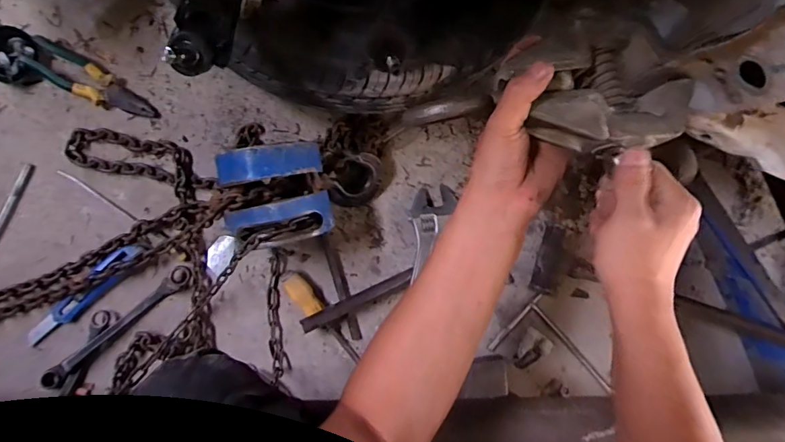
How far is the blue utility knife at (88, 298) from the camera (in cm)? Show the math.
Edge pixels: (28, 343), (142, 246)
Real size parallel to the image plane: about 21.2 cm
Size in the image = sqrt((142 - 28)^2 + (343 - 246)^2) = 150 px
Focal length: about 450 px
Depth = focal length * real size / size in the image = 450 * 21.2 / 150 = 63.6 cm
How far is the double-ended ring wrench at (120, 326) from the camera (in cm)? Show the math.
Edge pixels: (43, 387), (190, 269)
Real size parallel to the image plane: about 26.6 cm
Size in the image = sqrt((190 - 43)^2 + (387 - 269)^2) = 189 px
Depth = focal length * real size / size in the image = 450 * 26.6 / 189 = 63.3 cm
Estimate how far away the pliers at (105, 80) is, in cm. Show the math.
Edge pixels: (11, 40), (161, 115)
Real size parallel to the image plane: about 24.6 cm
Size in the image = sqrt((161 - 11)^2 + (115 - 40)^2) = 168 px
Depth = focal length * real size / size in the image = 450 * 24.6 / 168 = 65.9 cm
